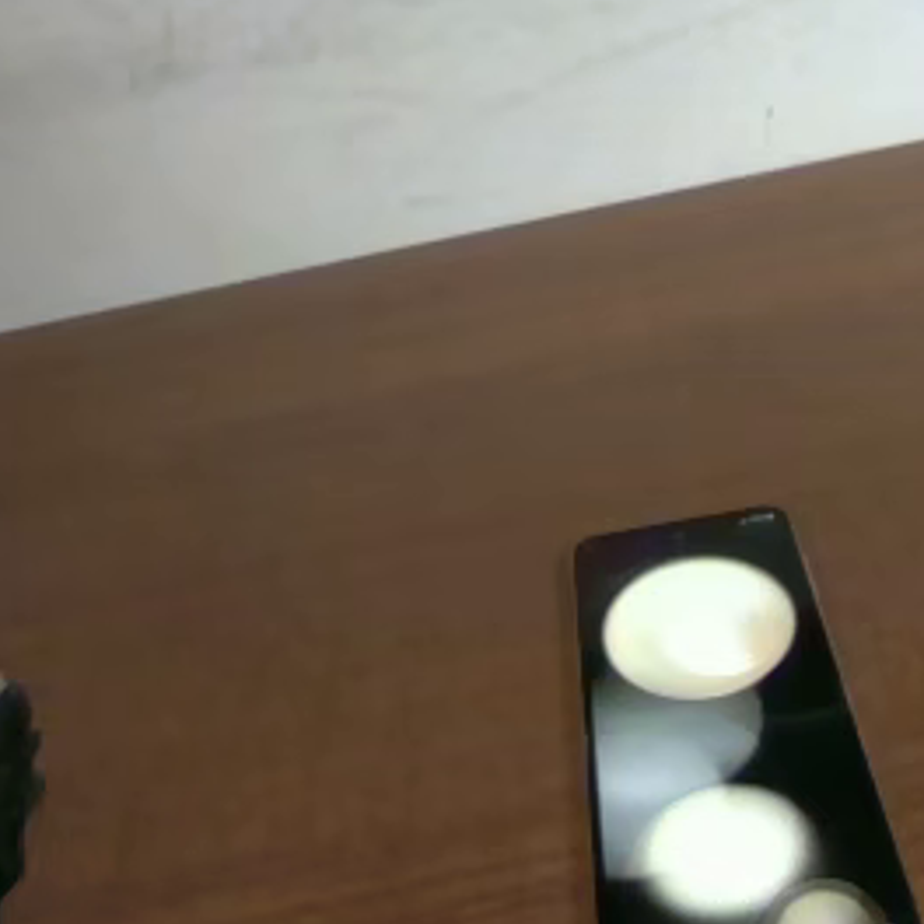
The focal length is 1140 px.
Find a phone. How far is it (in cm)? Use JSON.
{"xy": [754, 894], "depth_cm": 25.9}
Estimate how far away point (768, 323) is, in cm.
48.8
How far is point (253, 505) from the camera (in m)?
0.45
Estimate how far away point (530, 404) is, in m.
0.47
